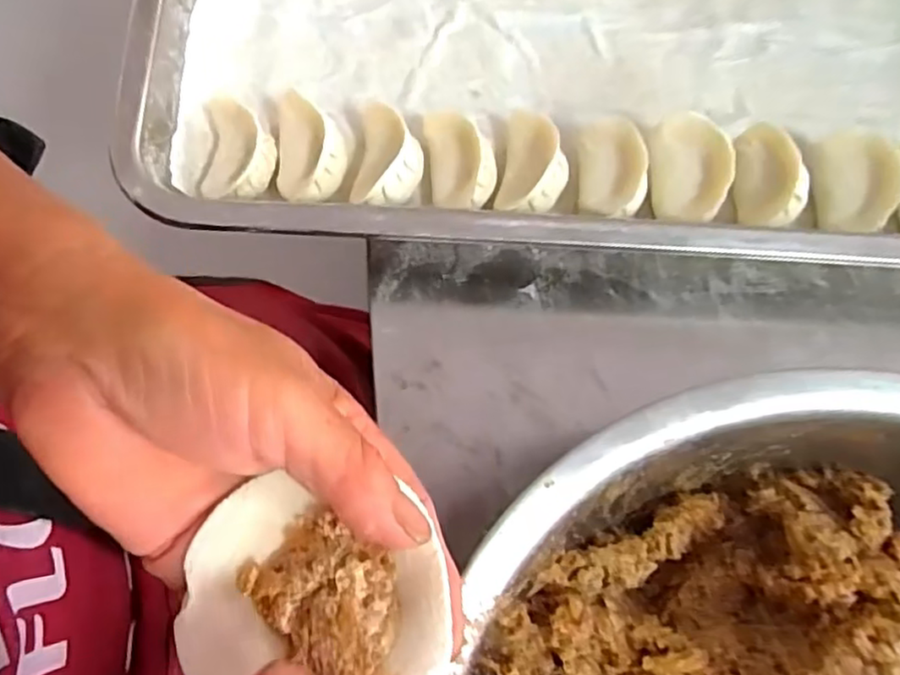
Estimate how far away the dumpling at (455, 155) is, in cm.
31.3
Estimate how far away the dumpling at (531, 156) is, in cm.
31.3
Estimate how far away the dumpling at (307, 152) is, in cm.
31.8
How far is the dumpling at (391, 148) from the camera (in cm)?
31.4
